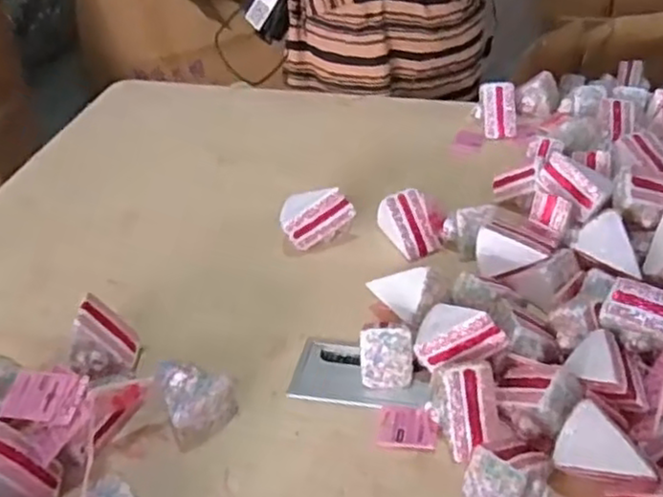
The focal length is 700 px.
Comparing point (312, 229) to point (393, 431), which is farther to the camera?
point (312, 229)

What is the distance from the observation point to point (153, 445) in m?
0.752

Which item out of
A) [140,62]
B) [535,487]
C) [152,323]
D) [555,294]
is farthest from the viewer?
[140,62]

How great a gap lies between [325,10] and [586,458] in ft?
3.148

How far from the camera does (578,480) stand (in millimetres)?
657

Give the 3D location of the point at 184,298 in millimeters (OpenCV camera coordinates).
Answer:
(-188, 65, 945)

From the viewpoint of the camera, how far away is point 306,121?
51.06 inches

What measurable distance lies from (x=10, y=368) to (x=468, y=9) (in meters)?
0.980

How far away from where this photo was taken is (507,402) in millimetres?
696

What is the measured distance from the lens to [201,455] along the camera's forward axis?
736mm

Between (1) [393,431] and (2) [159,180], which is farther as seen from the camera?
(2) [159,180]

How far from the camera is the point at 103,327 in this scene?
796mm

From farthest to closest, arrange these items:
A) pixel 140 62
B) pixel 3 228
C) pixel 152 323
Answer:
1. pixel 140 62
2. pixel 3 228
3. pixel 152 323

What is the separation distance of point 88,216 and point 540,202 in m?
0.648

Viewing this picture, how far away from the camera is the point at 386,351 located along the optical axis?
0.741m

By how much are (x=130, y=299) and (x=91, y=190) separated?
0.269 m

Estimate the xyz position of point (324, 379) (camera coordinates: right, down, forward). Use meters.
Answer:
(-0.006, 0.146, 0.797)

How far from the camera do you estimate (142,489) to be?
71.6cm

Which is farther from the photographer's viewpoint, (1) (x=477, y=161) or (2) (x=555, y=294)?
(1) (x=477, y=161)

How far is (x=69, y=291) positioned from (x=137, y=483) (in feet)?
1.053

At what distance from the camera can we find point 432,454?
2.301ft

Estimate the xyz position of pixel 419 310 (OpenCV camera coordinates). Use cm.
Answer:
(9.8, 6.8, 77.0)

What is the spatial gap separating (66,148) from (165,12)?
143.5 centimetres
